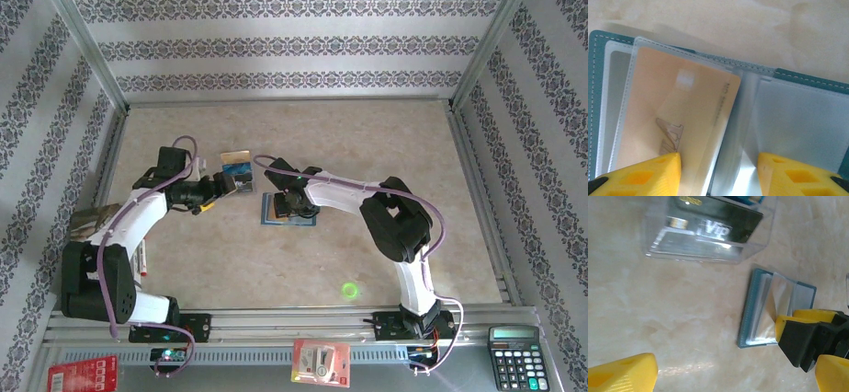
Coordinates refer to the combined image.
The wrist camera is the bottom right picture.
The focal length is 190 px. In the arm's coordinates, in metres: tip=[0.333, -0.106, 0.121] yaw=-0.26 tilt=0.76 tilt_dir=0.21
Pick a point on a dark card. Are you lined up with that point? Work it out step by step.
Dark card: pixel (719, 217)
Spot straight below the gripper: (663, 319)
Gap right in the image ≈ 0.036 m
Gap up in the image ≈ 0.091 m
Image right, in the arm's axes = (cos(yaw), sin(yaw)) = (cos(-0.26), sin(-0.26)) = (0.966, -0.257)
Image up, in the arm's axes = (-sin(yaw), cos(yaw)) = (0.257, 0.966)
Move = gap right · image right + gap up · image up = 0.036 · (0.966, -0.257) + 0.091 · (0.257, 0.966) = (0.058, 0.079) m
New position = tip + move = (0.333, -0.106) + (0.058, 0.079) = (0.391, -0.027) m
Distance to move = √(0.058² + 0.079²) = 0.098 m
Lined up (within 0.02 m)? 0.098 ≥ 0.02, so no
